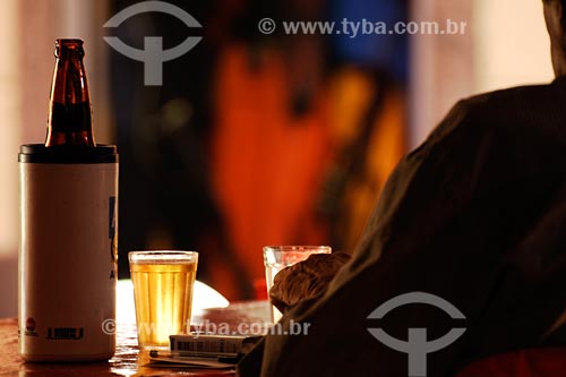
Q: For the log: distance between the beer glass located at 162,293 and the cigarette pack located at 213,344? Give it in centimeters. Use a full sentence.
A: The distance separating the beer glass located at 162,293 and the cigarette pack located at 213,344 is roughly 9 cm.
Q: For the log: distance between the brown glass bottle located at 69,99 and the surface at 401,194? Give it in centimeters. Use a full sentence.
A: The distance separating the brown glass bottle located at 69,99 and the surface at 401,194 is roughly 37 cm.
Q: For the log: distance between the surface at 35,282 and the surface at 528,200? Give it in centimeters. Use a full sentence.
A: The distance separating the surface at 35,282 and the surface at 528,200 is roughly 48 cm.
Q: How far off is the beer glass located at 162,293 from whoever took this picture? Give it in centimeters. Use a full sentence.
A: The distance between the lens and the beer glass located at 162,293 is 164 cm.
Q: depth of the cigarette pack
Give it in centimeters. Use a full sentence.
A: Measured from the camera, the cigarette pack is 158 cm away.
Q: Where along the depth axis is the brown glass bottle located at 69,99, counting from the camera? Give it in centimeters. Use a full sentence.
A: From where the picture was taken, the brown glass bottle located at 69,99 is about 156 cm away.
